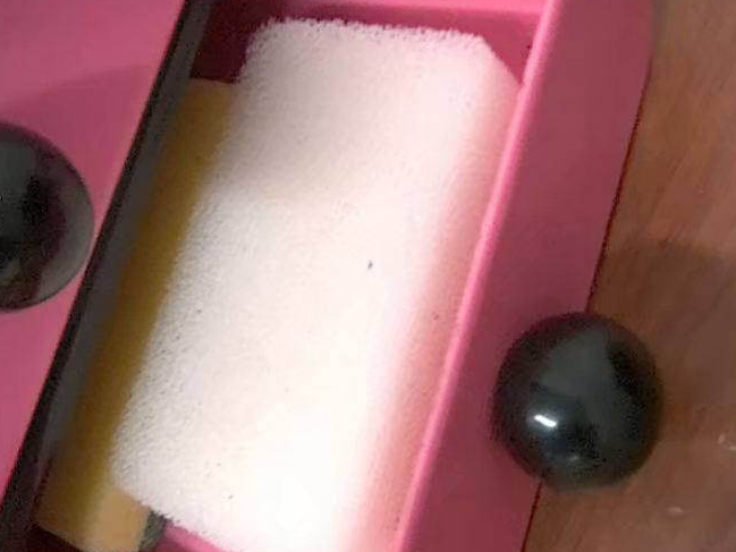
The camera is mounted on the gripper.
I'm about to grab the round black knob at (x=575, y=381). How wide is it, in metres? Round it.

0.03 m

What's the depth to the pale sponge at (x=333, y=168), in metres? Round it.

0.16 m

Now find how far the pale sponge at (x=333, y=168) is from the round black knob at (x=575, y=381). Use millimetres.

69 mm

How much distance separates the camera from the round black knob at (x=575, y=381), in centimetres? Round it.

13 cm

